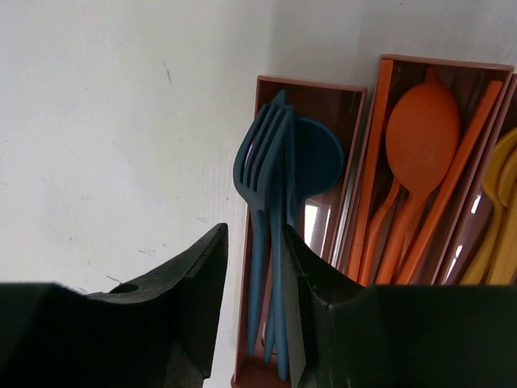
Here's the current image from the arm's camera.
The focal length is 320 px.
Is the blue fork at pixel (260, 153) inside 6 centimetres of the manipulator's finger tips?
yes
